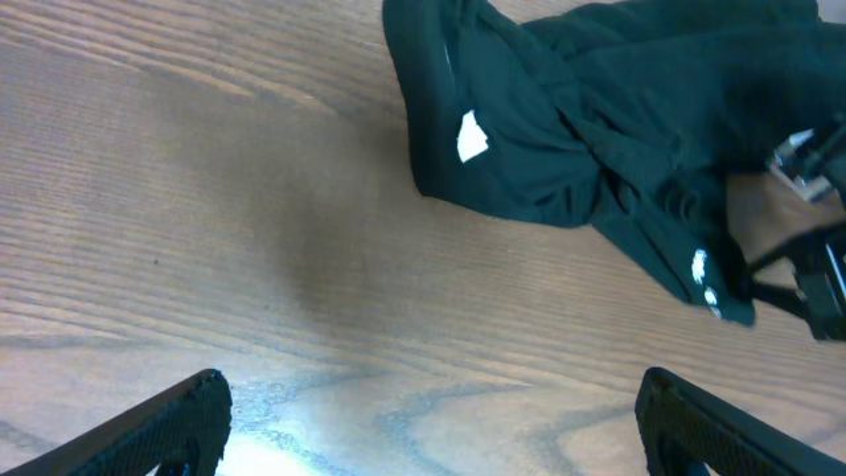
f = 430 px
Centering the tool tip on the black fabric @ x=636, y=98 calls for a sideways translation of 18.5 centimeters right.
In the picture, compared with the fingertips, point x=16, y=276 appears higher.
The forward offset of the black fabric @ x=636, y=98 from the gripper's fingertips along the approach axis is 32.2 centimeters.
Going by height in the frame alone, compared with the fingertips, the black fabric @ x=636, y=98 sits higher.
